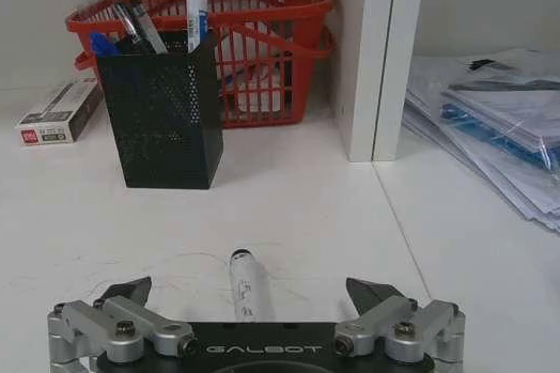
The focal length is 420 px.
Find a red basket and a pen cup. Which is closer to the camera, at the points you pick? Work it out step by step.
Red basket: pixel (255, 20), depth ≈ 35.1 cm
Pen cup: pixel (157, 105), depth ≈ 30.2 cm
Depths: 30.2 < 35.1
Closer to the camera: pen cup
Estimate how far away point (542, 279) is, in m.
0.235
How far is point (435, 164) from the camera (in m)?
0.343
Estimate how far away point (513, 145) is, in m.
0.313
